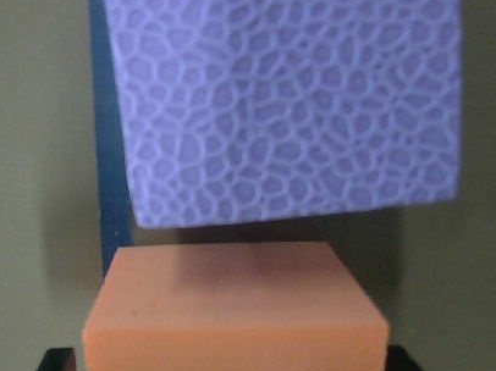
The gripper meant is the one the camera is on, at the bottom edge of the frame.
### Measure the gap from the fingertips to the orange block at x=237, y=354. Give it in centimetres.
4.8 centimetres

